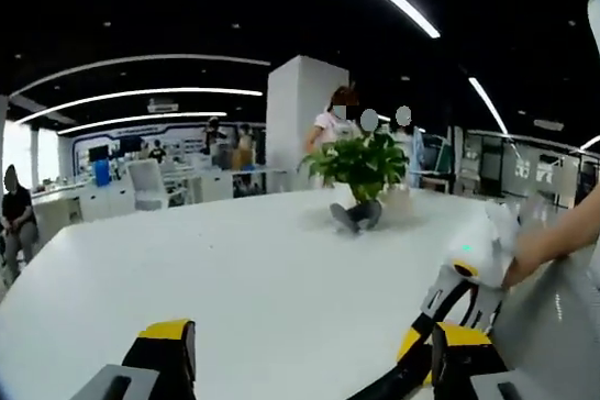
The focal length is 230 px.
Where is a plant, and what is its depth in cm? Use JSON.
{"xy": [368, 162], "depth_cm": 70.4}
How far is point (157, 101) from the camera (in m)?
4.174
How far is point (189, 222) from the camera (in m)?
0.745
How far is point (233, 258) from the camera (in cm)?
50.6
